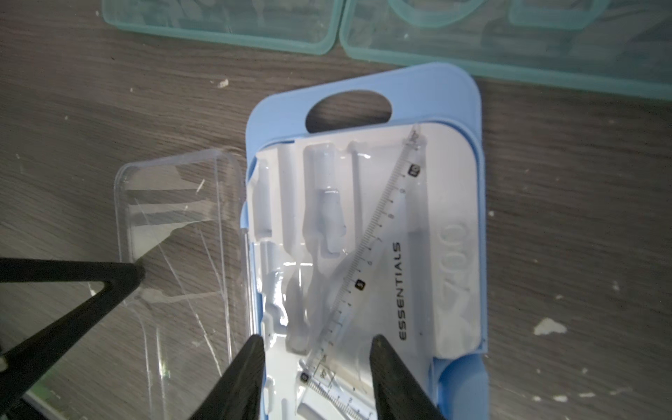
- what is distance of the point at (230, 282) to the camera
Answer in a sentence.
- The point at (230, 282) lies at roughly 5.6 inches from the camera.
- what is distance of the point at (586, 272) to the camera
Answer in a sentence.
- The point at (586, 272) lies at roughly 3.6 inches from the camera.
- what is distance of the point at (142, 139) to the camera
Answer in a sentence.
- The point at (142, 139) lies at roughly 6.1 inches from the camera.
- what is distance of the point at (84, 248) to the camera
Answer in a sentence.
- The point at (84, 248) lies at roughly 7.2 inches from the camera.
- what is distance of the point at (225, 76) to the camera
Answer in a sentence.
- The point at (225, 76) lies at roughly 5.2 inches from the camera.
- what is distance of the point at (540, 218) to the camera
Answer in a sentence.
- The point at (540, 218) lies at roughly 3.7 inches from the camera.
